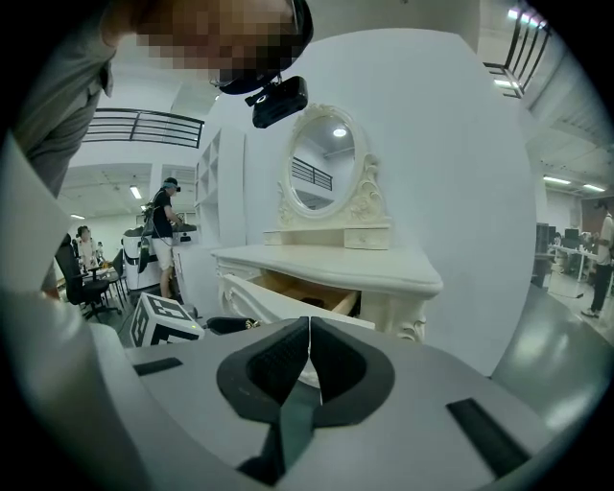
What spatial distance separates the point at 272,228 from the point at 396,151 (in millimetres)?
870

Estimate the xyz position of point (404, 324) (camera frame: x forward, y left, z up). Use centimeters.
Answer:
(22.3, -17.5, -14.3)

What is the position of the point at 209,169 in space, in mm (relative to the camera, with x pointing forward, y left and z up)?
(1175, 985, 770)

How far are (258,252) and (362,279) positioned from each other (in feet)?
1.471

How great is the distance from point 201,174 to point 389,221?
6.319 feet

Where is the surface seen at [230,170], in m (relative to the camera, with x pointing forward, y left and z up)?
(1.112, 0.696, 0.681)

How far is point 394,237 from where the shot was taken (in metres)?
0.566

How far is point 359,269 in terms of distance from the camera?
27.6 cm

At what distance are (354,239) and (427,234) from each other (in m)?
0.300

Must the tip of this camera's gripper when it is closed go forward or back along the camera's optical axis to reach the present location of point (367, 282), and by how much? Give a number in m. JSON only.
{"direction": "forward", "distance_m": 0.137}

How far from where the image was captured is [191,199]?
11.529ft

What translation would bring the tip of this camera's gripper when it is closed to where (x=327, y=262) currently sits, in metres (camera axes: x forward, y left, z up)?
(0.257, -0.053, 0.015)

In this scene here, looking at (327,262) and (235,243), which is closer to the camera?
(327,262)

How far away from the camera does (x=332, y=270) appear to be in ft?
0.939

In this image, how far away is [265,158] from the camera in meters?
1.009

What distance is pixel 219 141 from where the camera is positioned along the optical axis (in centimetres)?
107.1

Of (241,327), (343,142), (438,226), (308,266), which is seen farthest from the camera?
(343,142)

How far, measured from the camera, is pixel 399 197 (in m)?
0.537

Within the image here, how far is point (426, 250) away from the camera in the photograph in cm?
49.0

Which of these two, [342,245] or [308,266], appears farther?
[342,245]

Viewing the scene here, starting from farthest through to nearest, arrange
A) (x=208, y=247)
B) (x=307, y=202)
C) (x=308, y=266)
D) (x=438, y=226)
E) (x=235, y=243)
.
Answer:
1. (x=235, y=243)
2. (x=208, y=247)
3. (x=307, y=202)
4. (x=438, y=226)
5. (x=308, y=266)

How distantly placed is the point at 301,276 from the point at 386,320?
7.92 inches

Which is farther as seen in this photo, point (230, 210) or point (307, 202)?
point (230, 210)

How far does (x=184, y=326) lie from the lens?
0.123 m

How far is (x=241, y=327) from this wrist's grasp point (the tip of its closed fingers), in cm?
21.5

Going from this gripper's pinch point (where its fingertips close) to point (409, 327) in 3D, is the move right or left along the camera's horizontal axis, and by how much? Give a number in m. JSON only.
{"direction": "right", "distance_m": 0.189}

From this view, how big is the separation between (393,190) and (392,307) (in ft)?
1.678
